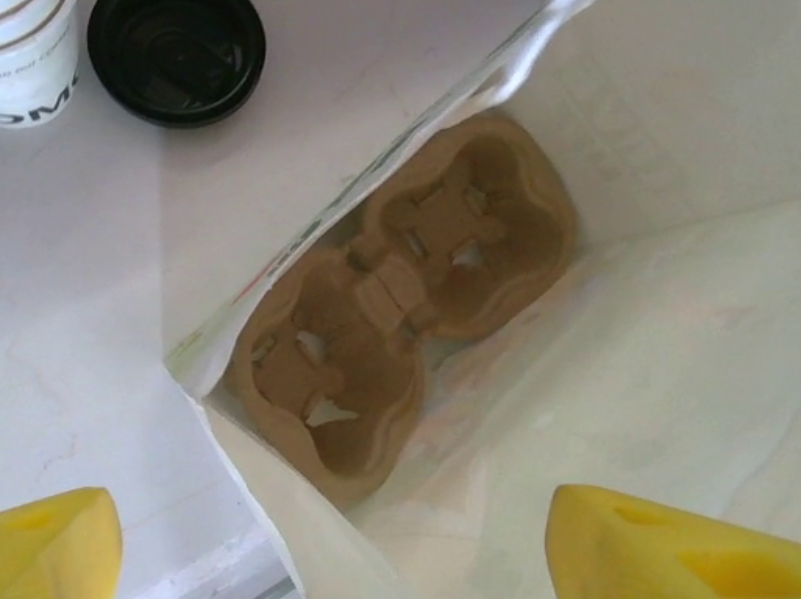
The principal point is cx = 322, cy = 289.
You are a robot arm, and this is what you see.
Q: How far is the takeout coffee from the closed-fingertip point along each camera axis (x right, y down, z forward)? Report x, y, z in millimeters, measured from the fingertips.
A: (-80, -168, 237)
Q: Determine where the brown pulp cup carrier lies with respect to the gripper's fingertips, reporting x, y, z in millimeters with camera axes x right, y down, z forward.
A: (39, -25, 229)
